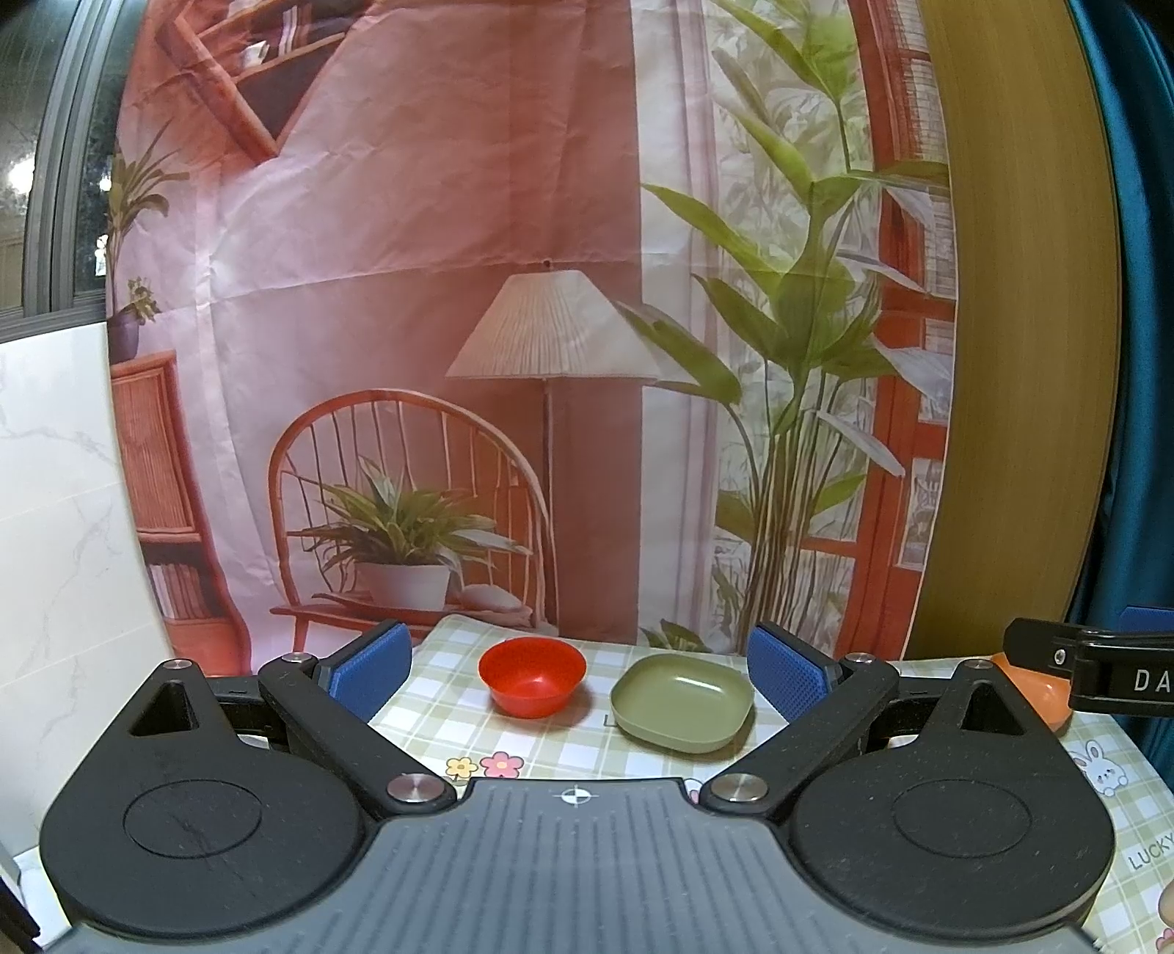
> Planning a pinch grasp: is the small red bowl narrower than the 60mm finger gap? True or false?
False
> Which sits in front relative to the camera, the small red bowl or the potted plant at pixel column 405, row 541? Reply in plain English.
The small red bowl is closest.
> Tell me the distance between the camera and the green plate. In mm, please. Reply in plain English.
571mm or so.
